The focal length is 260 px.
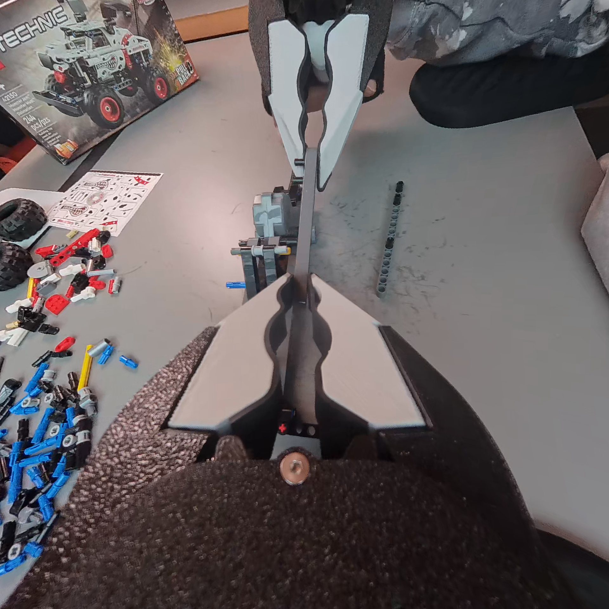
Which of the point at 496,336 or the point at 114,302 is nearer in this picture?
the point at 496,336

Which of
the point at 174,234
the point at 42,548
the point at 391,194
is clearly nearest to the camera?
the point at 42,548

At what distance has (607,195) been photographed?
172 millimetres

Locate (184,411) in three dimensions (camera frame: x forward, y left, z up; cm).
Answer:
(6.7, 3.1, -2.8)

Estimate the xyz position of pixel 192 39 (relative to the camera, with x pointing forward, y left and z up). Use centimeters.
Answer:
(53.9, 23.7, 56.0)

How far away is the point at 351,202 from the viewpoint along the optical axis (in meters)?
0.246

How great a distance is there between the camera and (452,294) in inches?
7.29

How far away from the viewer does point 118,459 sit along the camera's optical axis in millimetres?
57

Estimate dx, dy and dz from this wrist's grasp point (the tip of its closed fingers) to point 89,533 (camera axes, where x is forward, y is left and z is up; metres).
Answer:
(-0.107, 0.039, -0.056)

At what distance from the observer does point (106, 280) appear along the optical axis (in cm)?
25.7

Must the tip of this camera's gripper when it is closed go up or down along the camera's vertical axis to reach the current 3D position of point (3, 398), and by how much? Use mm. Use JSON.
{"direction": "down", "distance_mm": 91}

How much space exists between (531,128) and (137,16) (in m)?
0.515

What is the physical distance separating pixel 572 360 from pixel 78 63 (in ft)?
1.997

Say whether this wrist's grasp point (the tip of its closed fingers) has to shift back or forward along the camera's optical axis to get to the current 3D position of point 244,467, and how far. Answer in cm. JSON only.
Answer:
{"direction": "back", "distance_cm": 10.1}

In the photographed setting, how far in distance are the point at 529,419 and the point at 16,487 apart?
32.8 cm

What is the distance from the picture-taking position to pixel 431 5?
21.7 cm

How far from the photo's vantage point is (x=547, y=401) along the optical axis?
145mm

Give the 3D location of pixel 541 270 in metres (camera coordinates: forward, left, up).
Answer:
(0.181, -0.168, 0.024)

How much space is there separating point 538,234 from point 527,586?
23.2 cm

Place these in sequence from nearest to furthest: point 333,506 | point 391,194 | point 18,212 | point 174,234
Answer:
point 333,506
point 391,194
point 174,234
point 18,212

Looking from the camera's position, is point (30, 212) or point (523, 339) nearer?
point (523, 339)

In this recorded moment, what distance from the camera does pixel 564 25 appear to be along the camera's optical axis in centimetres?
22.4

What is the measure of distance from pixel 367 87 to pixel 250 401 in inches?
9.01

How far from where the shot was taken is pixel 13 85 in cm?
31.4

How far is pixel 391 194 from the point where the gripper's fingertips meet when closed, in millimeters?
150

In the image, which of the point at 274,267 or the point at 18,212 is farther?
the point at 18,212

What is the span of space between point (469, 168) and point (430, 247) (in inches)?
3.93
